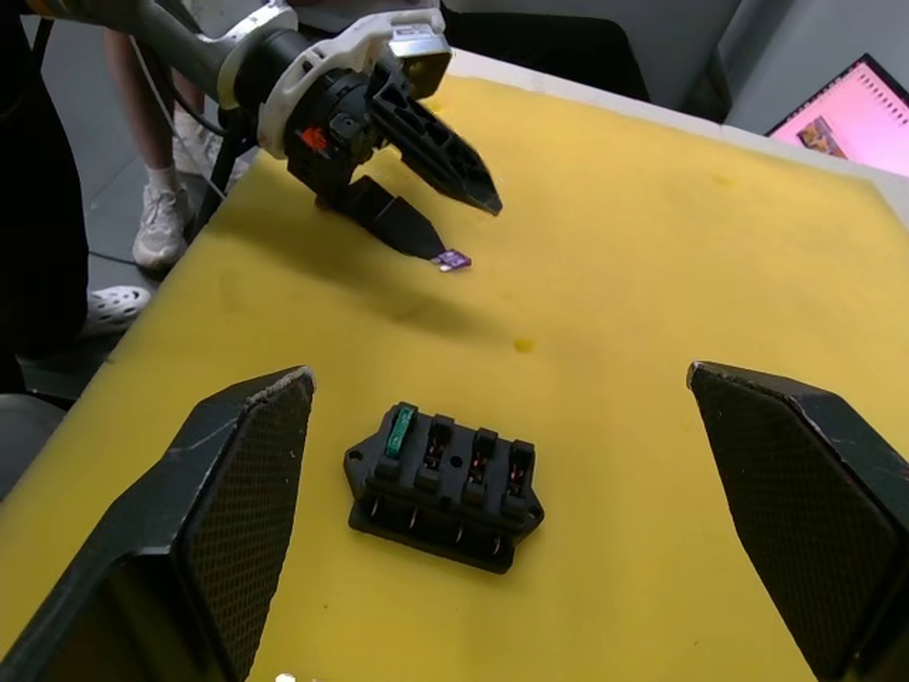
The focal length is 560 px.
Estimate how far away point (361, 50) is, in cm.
28.7
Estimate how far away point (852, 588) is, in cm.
6.4
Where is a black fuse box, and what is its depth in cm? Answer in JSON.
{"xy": [441, 486], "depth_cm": 20.3}
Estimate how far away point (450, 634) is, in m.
0.19
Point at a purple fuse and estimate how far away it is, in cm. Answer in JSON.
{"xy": [449, 262], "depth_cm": 32.7}
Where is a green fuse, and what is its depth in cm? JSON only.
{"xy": [405, 415], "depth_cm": 21.0}
